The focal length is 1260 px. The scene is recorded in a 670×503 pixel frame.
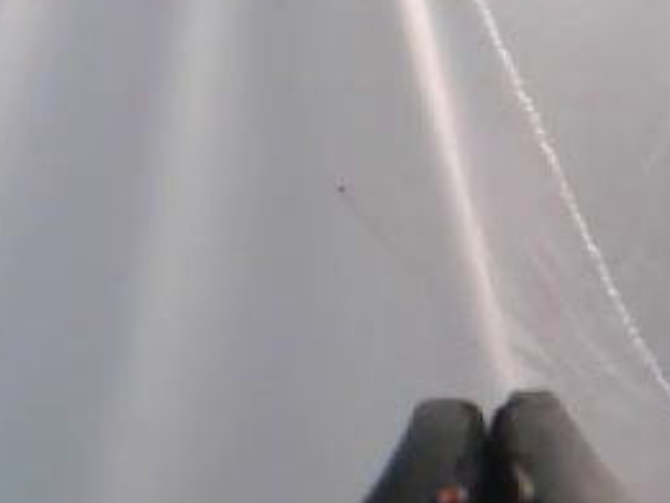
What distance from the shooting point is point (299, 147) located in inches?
23.52

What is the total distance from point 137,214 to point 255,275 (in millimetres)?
62

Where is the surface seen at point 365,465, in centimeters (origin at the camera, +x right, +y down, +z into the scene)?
(1.6, 10.5, 62.6)

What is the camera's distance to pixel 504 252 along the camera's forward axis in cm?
65.5

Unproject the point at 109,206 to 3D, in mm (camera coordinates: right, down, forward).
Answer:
(-97, -20, 563)

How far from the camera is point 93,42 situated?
1.837ft

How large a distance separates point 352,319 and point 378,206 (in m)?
0.056

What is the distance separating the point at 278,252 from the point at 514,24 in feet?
0.627

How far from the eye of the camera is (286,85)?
1.947 ft

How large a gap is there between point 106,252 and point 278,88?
0.109 metres

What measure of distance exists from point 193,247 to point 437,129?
13.5 centimetres

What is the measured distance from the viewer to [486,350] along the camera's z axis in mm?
646

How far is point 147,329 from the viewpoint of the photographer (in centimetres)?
57.4

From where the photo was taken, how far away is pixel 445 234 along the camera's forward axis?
0.631m

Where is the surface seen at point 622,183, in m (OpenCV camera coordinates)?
(0.161, -0.038, 0.697)

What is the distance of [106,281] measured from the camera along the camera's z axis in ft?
1.854

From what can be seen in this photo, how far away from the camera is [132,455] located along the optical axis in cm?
57.6
